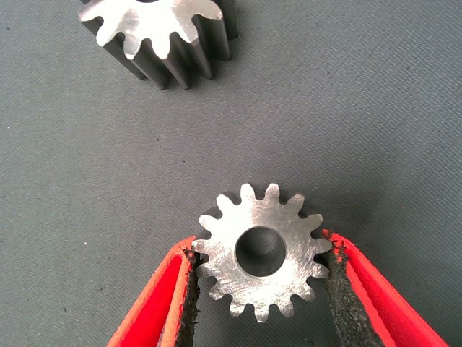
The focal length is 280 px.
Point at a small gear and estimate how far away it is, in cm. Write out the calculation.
Location: (286, 267)
Opposite edges: (217, 204), (305, 299)
Span in pixels = sqrt((305 - 217)^2 + (299 - 204)^2) = 129 px
Physical span: about 3.8 cm
Depth = focal length * physical span / span in pixels = 280 * 3.8 / 129 = 8.2 cm
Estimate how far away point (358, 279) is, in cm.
7.5
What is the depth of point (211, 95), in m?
0.103
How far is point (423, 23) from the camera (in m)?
0.096
